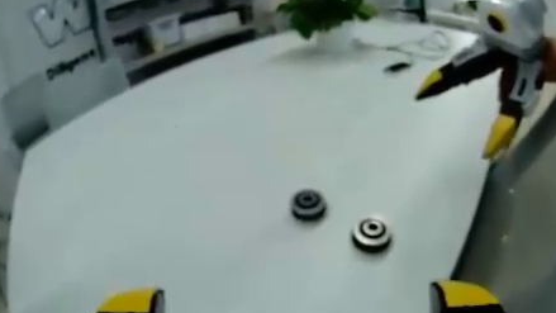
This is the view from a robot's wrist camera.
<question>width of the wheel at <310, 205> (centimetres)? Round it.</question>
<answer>4</answer>
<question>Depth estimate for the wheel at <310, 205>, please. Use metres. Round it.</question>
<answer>0.31</answer>
